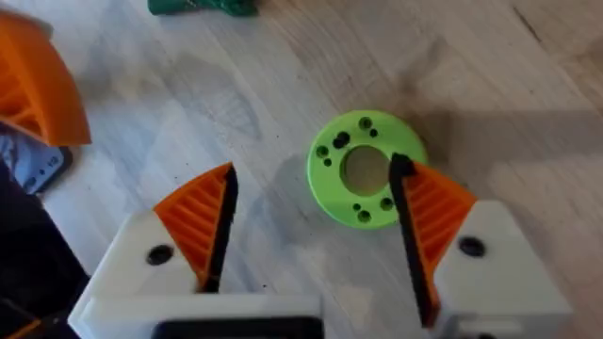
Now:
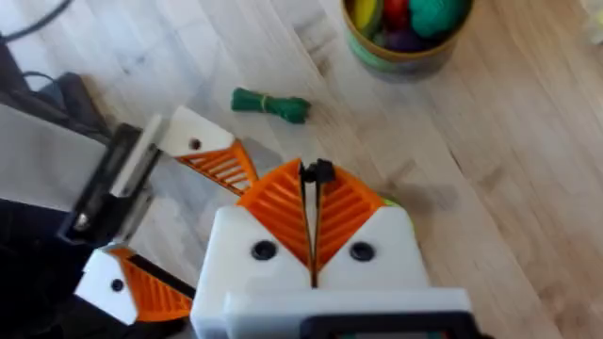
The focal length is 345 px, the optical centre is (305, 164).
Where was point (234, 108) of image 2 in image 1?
[154, 12]
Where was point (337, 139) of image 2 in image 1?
[311, 29]
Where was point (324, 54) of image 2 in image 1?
out of view
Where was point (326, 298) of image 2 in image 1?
on the gripper
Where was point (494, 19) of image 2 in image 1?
out of view
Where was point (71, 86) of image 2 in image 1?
out of view
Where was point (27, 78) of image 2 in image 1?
out of view
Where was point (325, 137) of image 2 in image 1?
[292, 30]
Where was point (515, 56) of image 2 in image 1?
out of view
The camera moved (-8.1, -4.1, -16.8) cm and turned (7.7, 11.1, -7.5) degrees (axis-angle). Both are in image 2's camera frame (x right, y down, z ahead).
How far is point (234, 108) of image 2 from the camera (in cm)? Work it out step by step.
Match in image 1: (154, 12)
Lens distortion: small
With the camera's turn undone = (154, 12) rotated by (-7.7, -11.1, 7.5) degrees = (98, 29)
Disparity in x = 98 − 234 = -136 px
Pixels from centre = 98 − 305 = -207 px
Depth = (focal length × move right − pixels from centre × move ahead) / disparity = (345 × (-8.1) − (-207) × (-16.8)) / (-136) = (-2794.5 − 3477.6) / (-136) = -6272.1 / (-136) = 46.1 cm
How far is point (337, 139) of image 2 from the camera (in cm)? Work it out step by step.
Match in image 1: (311, 29)
Lens distortion: small
With the camera's turn undone = (311, 29) rotated by (-7.7, -11.1, 7.5) degrees = (259, 77)
Disparity in x = 259 − 337 = -78 px
Pixels from centre = 259 − 305 = -46 px
Depth = (focal length × move right − pixels from centre × move ahead) / disparity = (345 × (-8.1) − (-46) × (-16.8)) / (-78) = (-2794.5 − 772.8) / (-78) = -3567.3 / (-78) = 45.7 cm
